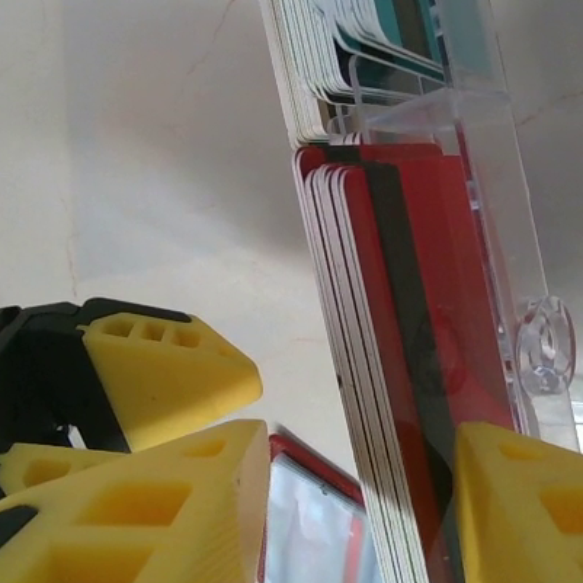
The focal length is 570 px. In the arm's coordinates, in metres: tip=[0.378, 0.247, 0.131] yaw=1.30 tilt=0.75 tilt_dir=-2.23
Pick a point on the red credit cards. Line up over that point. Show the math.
Red credit cards: at (386, 372)
Where the gripper would land: (366, 442)
Error right in the image ≈ 0.004 m
Error up in the image ≈ 0.013 m
Image right, in the arm's axes = (cos(yaw), sin(yaw)) = (cos(1.30), sin(1.30)) = (0.267, 0.964)
Image up, in the arm's axes = (-sin(yaw), cos(yaw)) = (-0.964, 0.267)
Move = error right * image right + error up * image up = 0.004 * (0.267, 0.964) + 0.013 * (-0.964, 0.267) = (-0.011, 0.007) m
Target = tip + move = (0.378, 0.247) + (-0.011, 0.007) = (0.367, 0.254) m
Length of the move = sqrt((-0.011)^2 + 0.007^2) = 0.013 m
Lined up before the move (within 0.02 m)? 0.013 < 0.02, so yes
